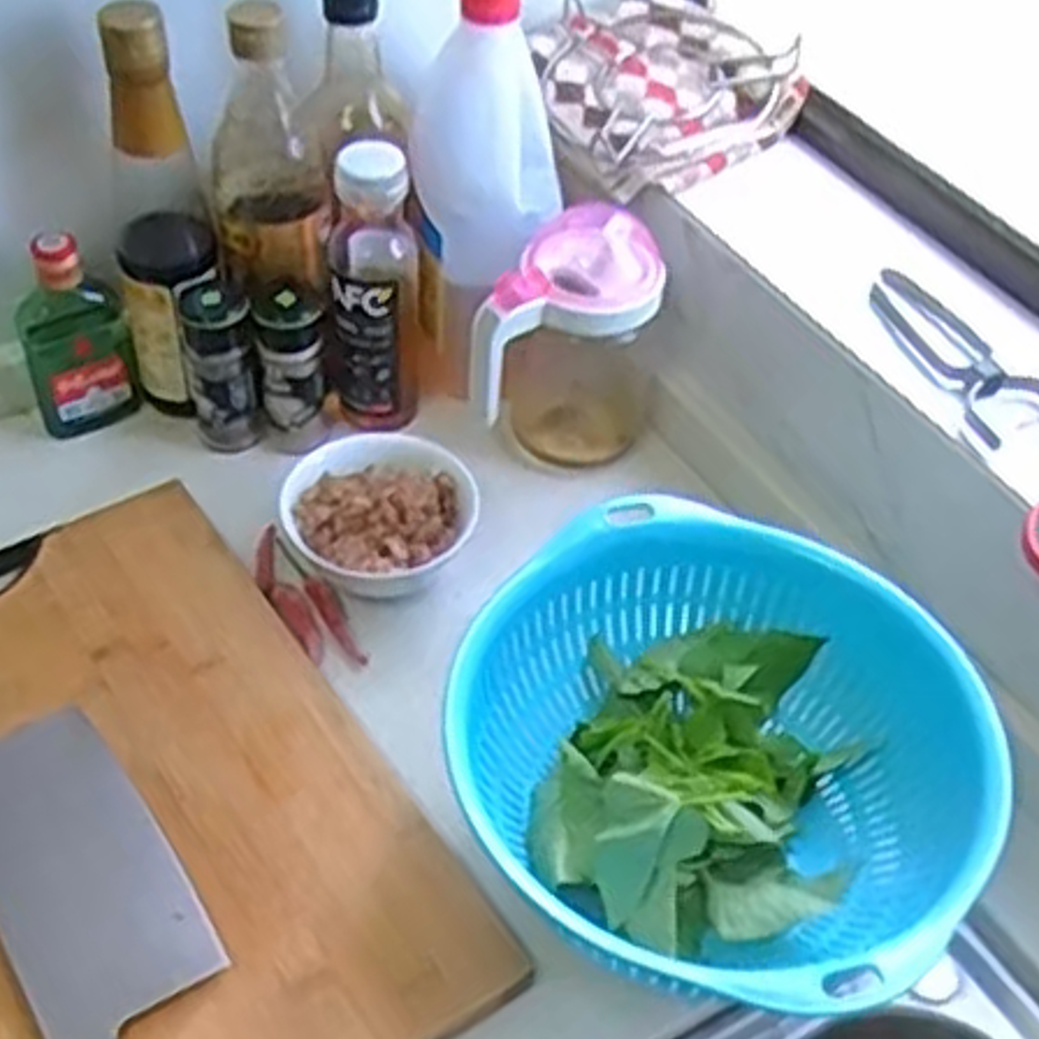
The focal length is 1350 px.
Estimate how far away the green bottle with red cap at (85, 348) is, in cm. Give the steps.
Endpoints: (46, 235), (97, 430)
Actual size ≈ 12.6 cm
Apparent size = √((97 - 46)² + (430 - 235)²) = 202 px
Distance from the camera = focal length × actual size / apparent size = 1350 × 12.6 / 202 = 84.2 cm
